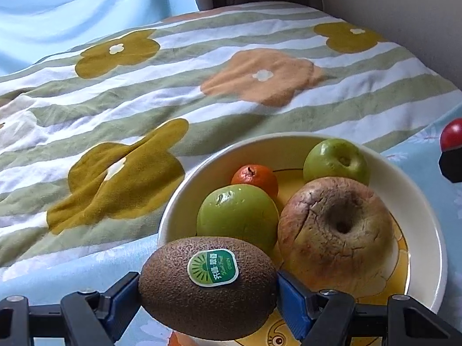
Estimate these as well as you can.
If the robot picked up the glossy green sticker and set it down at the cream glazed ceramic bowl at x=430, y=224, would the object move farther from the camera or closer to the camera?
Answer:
farther
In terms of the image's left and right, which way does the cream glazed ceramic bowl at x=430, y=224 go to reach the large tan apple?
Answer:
left
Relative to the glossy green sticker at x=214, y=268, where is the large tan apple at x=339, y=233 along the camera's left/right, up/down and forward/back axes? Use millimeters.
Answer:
right: 69; up: 9; forward: 42
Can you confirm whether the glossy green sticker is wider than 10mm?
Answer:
Yes.
